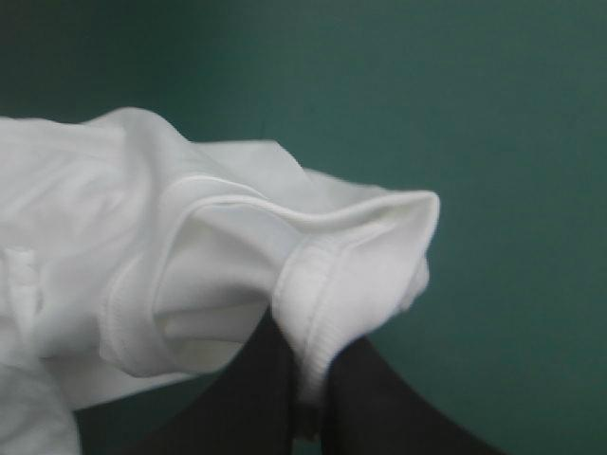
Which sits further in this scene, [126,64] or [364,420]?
[126,64]

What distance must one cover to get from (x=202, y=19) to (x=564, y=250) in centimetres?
29.4

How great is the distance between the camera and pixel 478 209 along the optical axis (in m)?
0.314

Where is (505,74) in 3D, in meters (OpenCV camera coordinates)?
(0.138, -0.089, 0.321)

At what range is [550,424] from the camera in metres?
0.298

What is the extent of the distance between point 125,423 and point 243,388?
280 mm

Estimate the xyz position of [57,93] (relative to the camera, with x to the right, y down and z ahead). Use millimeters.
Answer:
(-174, -80, 336)

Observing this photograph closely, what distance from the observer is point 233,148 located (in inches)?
12.63

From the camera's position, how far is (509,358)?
0.304 meters

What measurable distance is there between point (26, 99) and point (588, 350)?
1.367 ft

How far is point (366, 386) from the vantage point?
3.07 inches

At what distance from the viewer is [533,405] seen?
30.0cm

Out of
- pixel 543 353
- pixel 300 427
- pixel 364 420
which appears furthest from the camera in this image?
pixel 543 353

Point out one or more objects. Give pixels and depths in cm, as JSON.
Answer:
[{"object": "T-shirt", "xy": [313, 314], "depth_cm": 9.6}]

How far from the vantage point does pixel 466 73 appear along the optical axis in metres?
0.323

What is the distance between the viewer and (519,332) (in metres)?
0.305

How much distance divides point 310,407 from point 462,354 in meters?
0.238

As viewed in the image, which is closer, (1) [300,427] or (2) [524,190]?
(1) [300,427]
